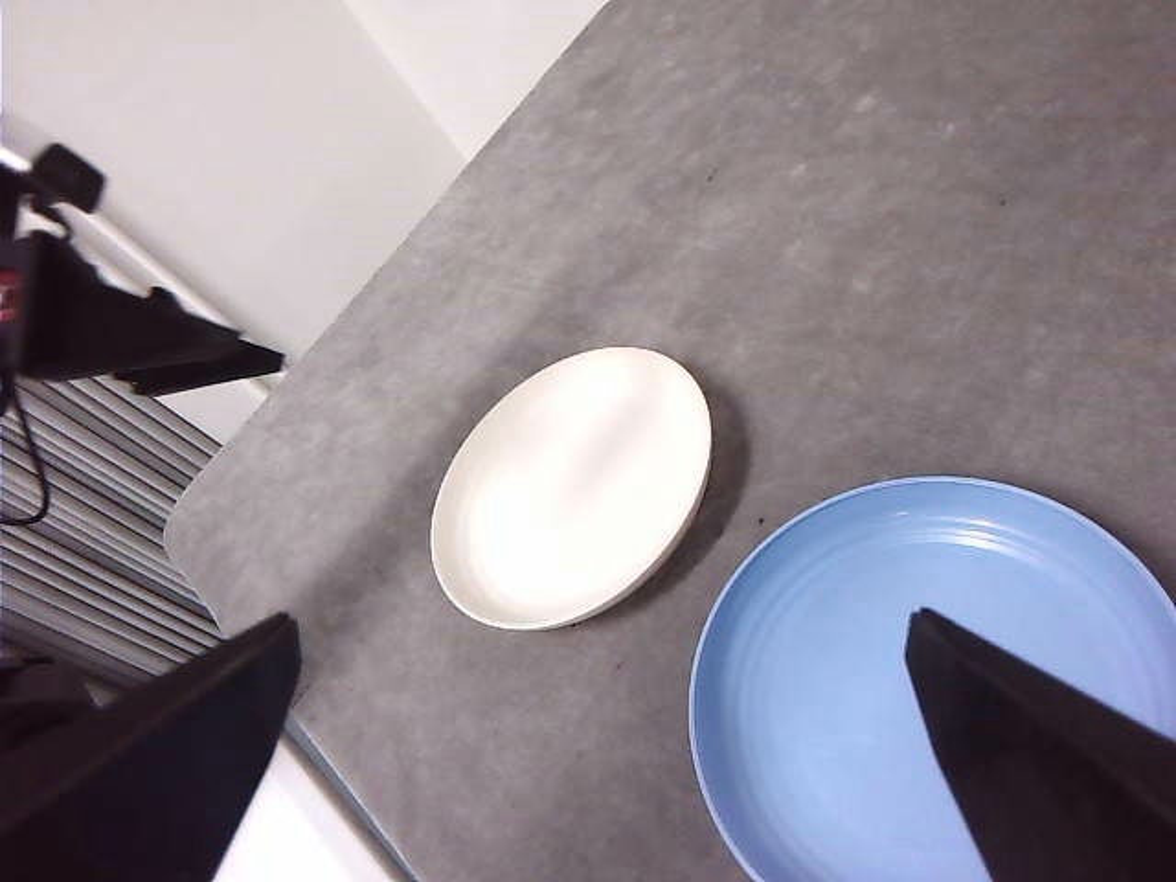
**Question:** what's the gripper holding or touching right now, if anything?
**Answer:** Nothing that I can see

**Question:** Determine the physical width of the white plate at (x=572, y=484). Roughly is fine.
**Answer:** 20 cm

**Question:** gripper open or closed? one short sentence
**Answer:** The gripper is open.

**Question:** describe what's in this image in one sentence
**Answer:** A wrist camera view of a mottled grey tabletop with a shallow white dish and a blue plate on it, dark gripper fingers at the bottom, and another black gripper-like device off to the left.

